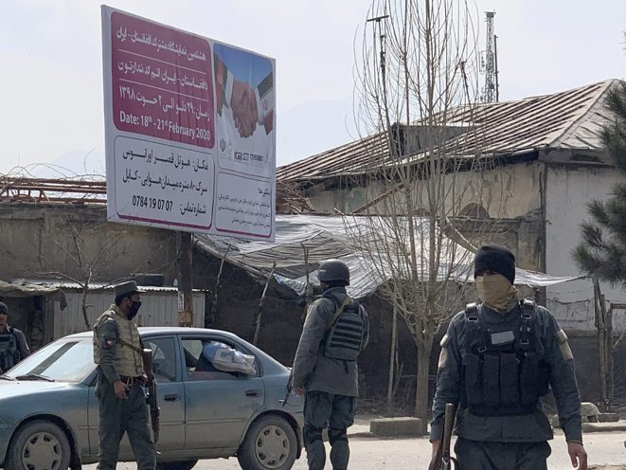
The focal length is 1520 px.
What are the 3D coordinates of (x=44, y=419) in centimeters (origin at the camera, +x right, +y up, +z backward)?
(-232, -159, -1296)

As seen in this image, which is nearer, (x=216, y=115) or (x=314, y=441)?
(x=314, y=441)

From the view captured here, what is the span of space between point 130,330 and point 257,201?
13.1 metres

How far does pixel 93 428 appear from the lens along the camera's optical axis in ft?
43.2

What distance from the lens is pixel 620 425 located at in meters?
23.3

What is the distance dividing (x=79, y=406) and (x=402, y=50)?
11.7 metres

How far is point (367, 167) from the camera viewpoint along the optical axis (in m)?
25.9

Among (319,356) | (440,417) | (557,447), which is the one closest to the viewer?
(440,417)

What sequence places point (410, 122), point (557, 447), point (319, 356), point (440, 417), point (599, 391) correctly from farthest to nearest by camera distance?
point (599, 391), point (410, 122), point (557, 447), point (319, 356), point (440, 417)

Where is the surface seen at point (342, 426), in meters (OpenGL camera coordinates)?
(0.23, -1.50, -11.88)

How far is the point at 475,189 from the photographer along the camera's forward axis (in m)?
29.0

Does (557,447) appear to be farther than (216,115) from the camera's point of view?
No

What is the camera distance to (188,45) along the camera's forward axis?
23.9m

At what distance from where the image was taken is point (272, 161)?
25.5 m

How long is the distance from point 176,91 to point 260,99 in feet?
7.83

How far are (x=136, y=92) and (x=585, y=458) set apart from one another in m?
16.8

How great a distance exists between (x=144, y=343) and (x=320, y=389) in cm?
210

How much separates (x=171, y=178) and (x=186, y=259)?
356cm

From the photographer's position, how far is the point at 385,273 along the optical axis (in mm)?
24492

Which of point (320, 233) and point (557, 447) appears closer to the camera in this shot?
point (557, 447)

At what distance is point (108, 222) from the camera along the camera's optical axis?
25821mm

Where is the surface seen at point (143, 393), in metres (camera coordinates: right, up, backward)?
(-1.36, -1.28, -12.14)

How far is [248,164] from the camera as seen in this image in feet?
81.8
